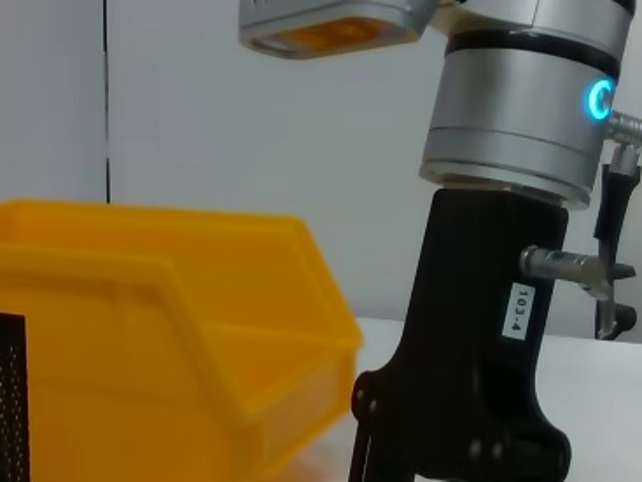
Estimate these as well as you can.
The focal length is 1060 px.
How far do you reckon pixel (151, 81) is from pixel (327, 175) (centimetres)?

17.2

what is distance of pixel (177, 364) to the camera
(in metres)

0.431

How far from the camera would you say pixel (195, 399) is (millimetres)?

432

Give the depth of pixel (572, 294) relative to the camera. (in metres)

0.842

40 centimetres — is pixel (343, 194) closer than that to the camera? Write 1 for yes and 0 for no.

0

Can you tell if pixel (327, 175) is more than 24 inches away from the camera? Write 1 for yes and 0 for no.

1

